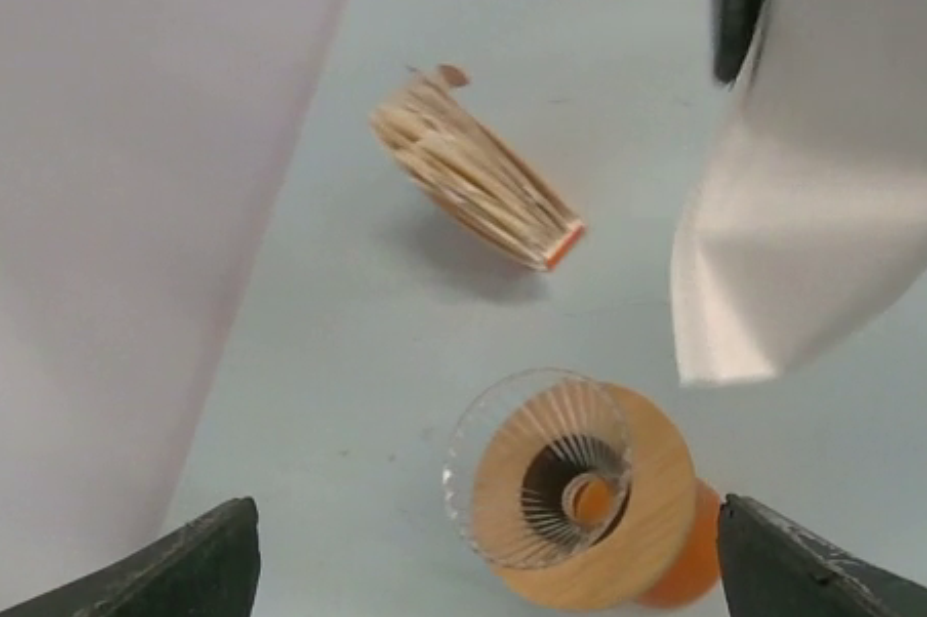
The gripper needs to line up with the dripper located at (583, 497); what side-to-side move does that take? Reply in plain English. Seen from the wrist camera, the dripper located at (583, 497) is offset from the fingertips by 49 millimeters to the right.
Would the dripper located at (583, 497) remain out ahead of the end effector after it moves 400 millimeters forward? No.
